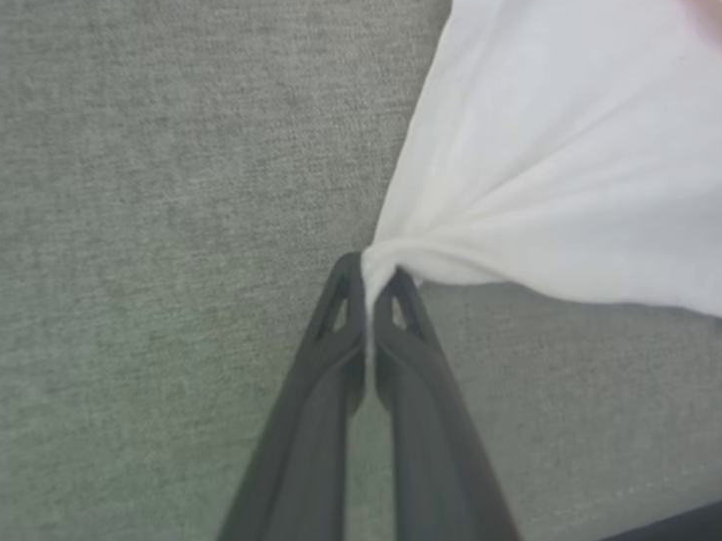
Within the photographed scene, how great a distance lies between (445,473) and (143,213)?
0.090 meters

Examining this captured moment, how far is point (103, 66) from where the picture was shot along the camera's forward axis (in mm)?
119

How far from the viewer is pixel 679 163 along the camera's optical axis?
12.3 cm

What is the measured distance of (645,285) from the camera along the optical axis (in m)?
0.129

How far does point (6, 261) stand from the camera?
113 mm

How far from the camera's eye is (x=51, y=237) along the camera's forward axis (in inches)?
4.49

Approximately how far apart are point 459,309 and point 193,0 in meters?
0.105

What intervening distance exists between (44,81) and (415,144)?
0.092 m

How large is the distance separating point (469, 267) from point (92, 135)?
96 millimetres

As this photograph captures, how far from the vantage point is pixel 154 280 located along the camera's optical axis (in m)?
0.115

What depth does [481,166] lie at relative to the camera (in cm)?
12.0

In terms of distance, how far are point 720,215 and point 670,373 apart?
46mm

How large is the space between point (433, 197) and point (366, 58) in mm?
41

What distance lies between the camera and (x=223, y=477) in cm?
11.4

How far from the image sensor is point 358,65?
123 mm

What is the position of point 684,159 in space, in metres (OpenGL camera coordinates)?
(0.088, 0.030, -0.123)

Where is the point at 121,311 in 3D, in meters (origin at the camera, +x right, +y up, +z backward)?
(-0.054, -0.009, -0.114)

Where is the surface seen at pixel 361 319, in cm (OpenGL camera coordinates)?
(0.0, -0.8, -8.3)
